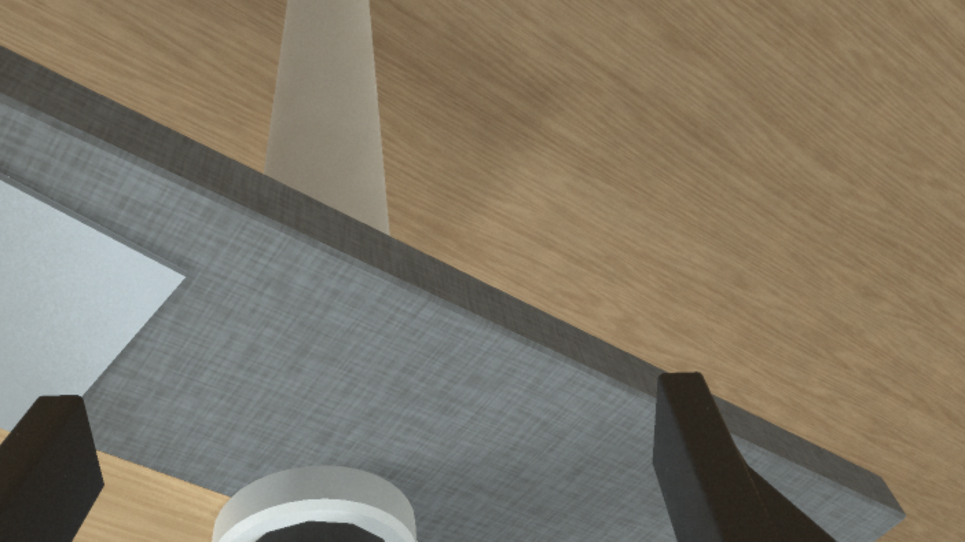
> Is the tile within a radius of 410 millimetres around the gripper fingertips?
yes
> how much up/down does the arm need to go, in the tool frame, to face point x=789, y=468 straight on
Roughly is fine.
192 millimetres down
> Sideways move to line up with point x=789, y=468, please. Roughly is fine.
171 millimetres right
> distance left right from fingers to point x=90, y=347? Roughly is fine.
122 millimetres left
